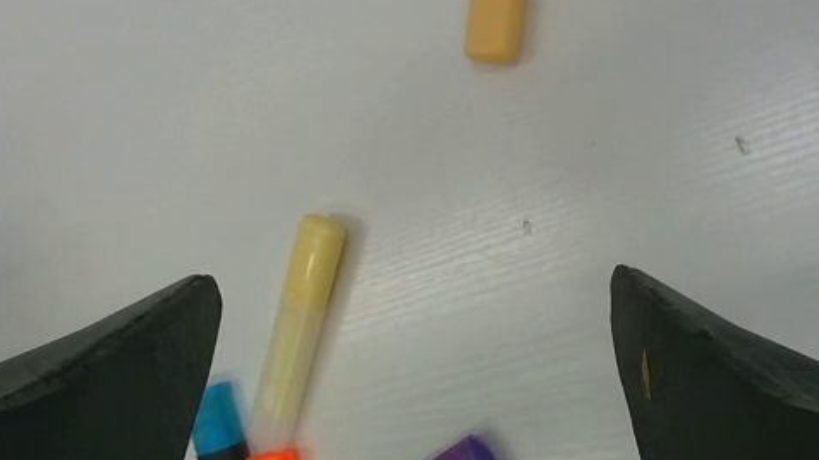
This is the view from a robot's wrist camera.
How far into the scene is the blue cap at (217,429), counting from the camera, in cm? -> 34.1 centimeters
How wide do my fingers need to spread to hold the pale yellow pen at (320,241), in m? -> 0.021 meters
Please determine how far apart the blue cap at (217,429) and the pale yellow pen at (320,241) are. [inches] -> 4.5 inches
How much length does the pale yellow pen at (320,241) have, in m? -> 0.122 meters
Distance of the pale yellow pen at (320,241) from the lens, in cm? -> 31.7 centimeters
